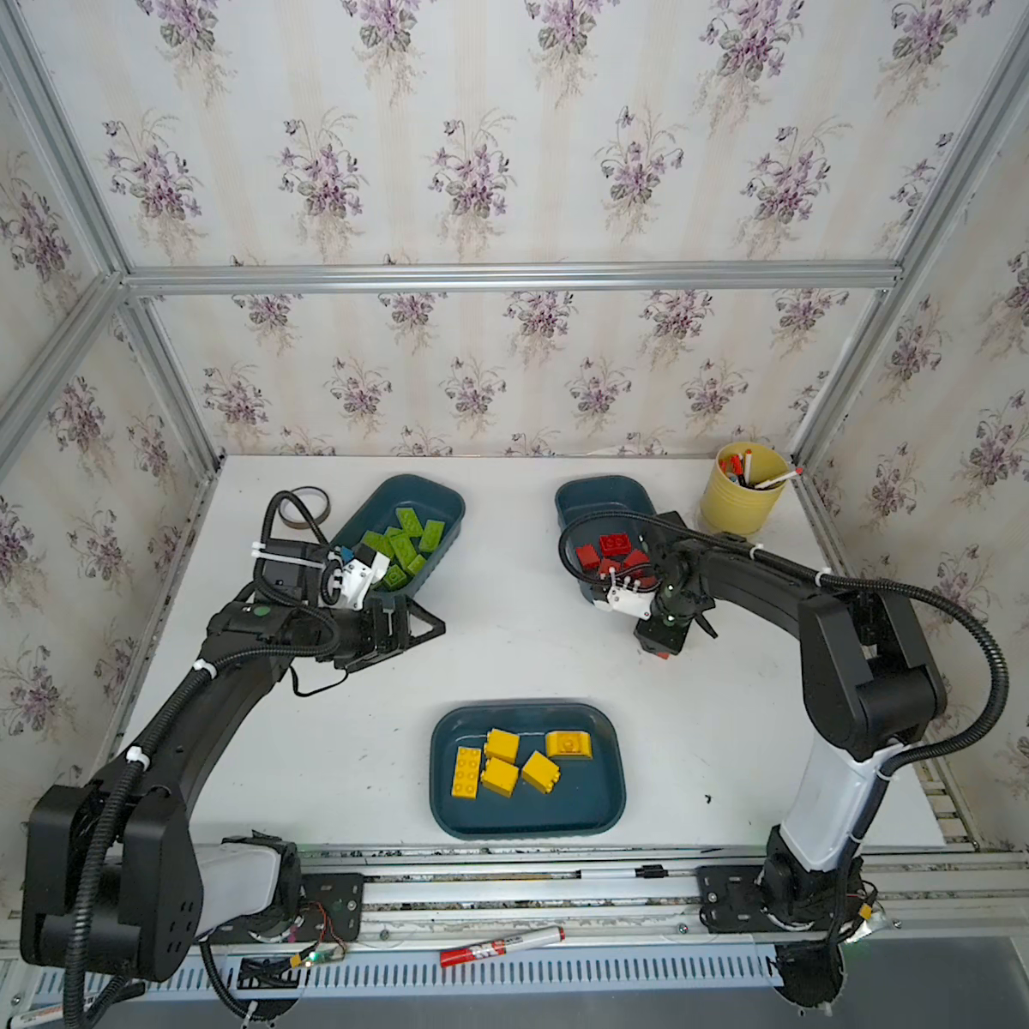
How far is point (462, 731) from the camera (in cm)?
85.0
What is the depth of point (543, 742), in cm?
86.5
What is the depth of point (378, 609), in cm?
72.3
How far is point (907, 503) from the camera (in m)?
1.019
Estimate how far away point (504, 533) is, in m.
1.109
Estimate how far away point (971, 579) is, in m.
0.886
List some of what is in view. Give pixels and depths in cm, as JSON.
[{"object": "green lego brick upright", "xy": [429, 538], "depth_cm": 109.5}, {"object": "long yellow lego brick", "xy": [467, 762], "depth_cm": 84.7}, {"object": "yellow lego brick", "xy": [502, 743], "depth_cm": 85.1}, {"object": "small yellow lego brick", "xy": [500, 776], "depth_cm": 82.2}, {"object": "green lego brick", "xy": [407, 517], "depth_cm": 112.2}]
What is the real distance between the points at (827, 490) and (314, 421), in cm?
101.5
